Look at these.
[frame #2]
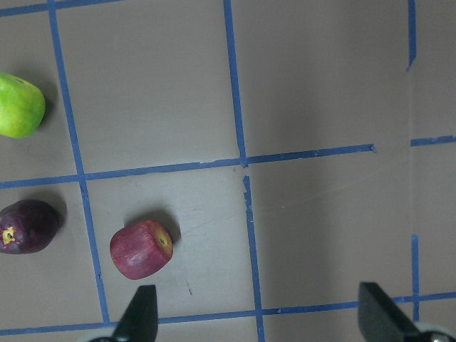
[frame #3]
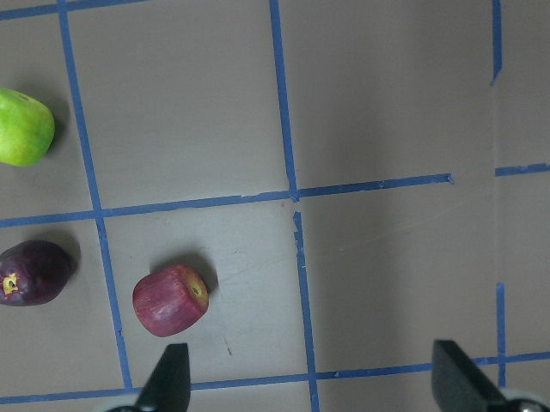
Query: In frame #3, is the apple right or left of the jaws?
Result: left
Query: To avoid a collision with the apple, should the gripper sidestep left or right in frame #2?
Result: right
